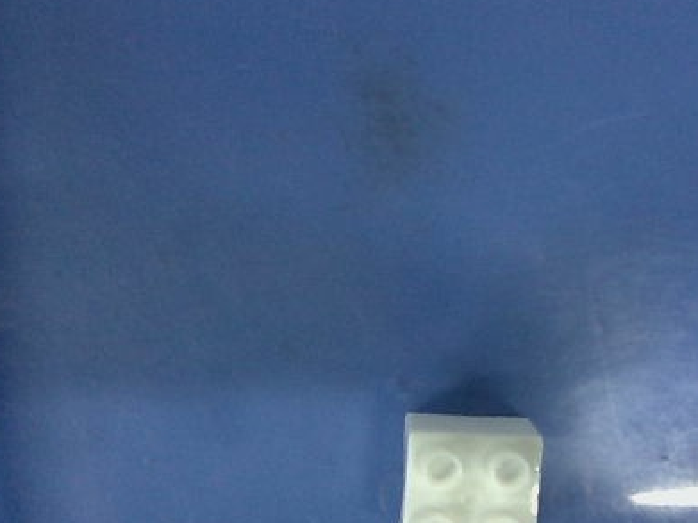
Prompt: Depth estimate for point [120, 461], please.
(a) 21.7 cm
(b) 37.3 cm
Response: a

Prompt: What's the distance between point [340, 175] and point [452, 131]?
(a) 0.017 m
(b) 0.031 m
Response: b

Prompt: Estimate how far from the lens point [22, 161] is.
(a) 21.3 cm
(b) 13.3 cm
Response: a

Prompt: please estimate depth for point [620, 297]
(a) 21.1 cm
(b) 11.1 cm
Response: a

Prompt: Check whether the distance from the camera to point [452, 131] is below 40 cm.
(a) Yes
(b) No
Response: a

